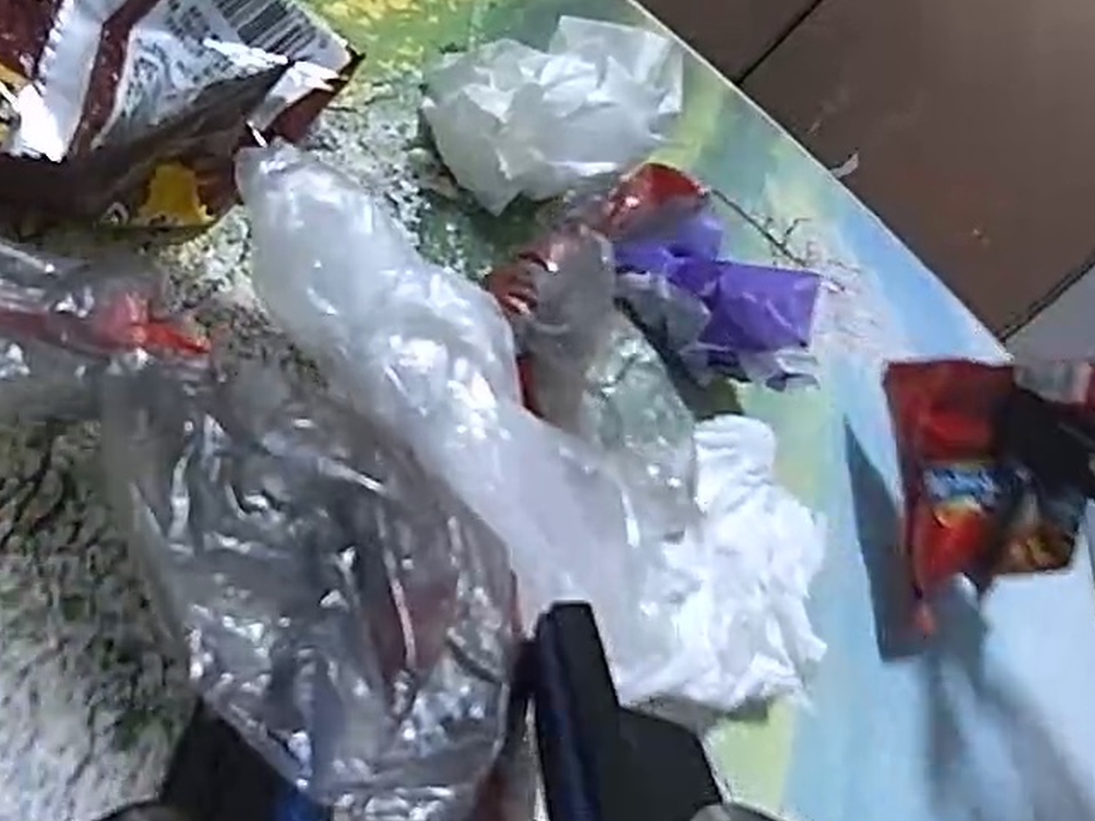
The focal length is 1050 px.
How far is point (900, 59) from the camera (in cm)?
107.6
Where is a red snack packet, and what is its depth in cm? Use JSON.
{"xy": [100, 64], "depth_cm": 17.2}
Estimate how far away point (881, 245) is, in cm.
48.6
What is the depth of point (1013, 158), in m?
1.072
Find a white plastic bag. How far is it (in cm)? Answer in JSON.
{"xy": [528, 125], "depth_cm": 25.9}
